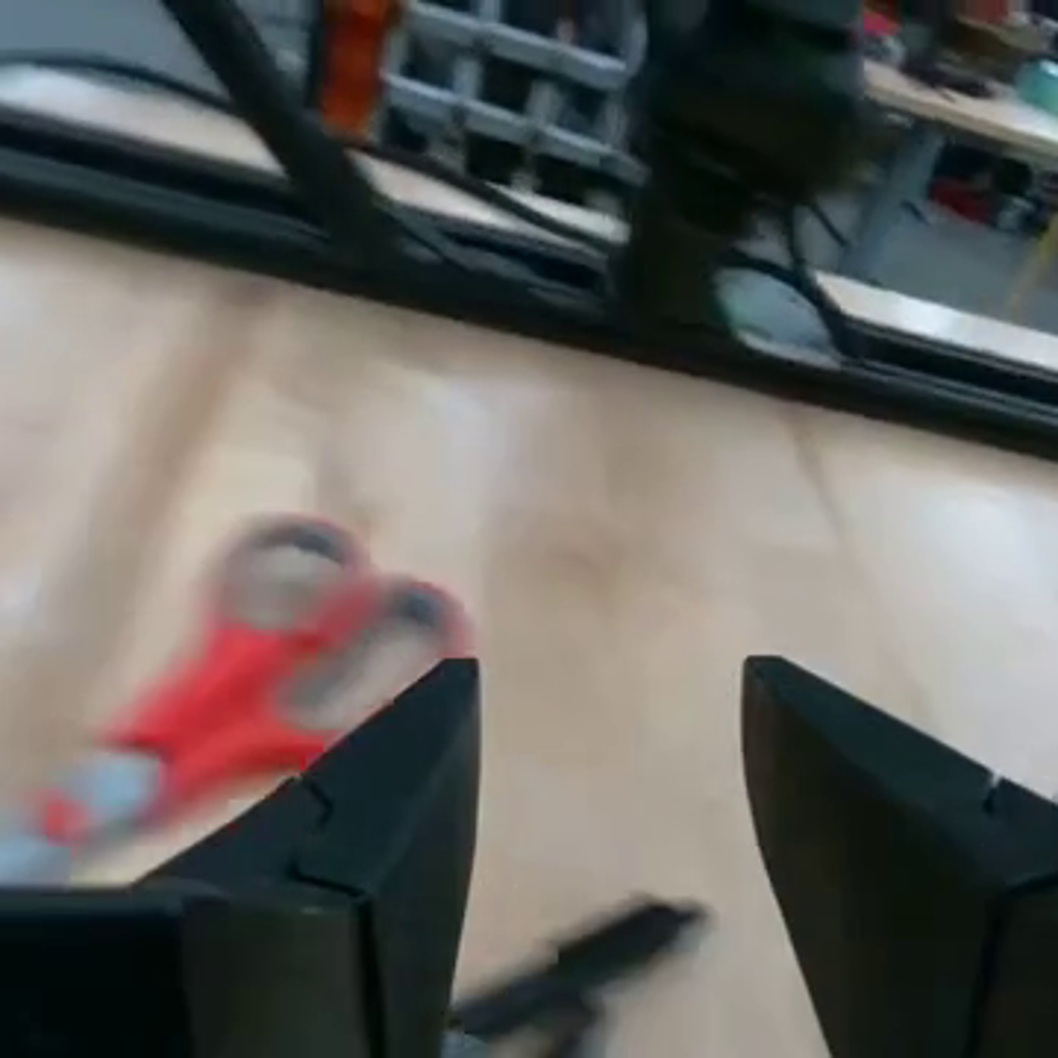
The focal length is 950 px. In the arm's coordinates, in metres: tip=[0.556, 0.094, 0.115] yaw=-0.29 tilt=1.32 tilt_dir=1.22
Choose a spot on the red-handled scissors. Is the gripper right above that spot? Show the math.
Red-handled scissors: pixel (324, 633)
Where the gripper would land: below the image
Offset right in the image ≈ -0.039 m
Offset up in the image ≈ 0.105 m
Image right, in the arm's axes = (cos(yaw), sin(yaw)) = (cos(-0.29), sin(-0.29)) = (0.958, -0.286)
Image up, in the arm's axes = (-sin(yaw), cos(yaw)) = (0.286, 0.958)
Move = offset right × image right + offset up × image up = -0.039 × (0.958, -0.286) + 0.105 × (0.286, 0.958) = (-0.007, 0.112) m
Goal = tip + move = (0.556, 0.094) + (-0.007, 0.112) = (0.549, 0.206) m
Distance to move = √((-0.007)² + 0.112²) = 0.112 m
Lined up (within 0.02 m)? 0.112 ≥ 0.02, so no
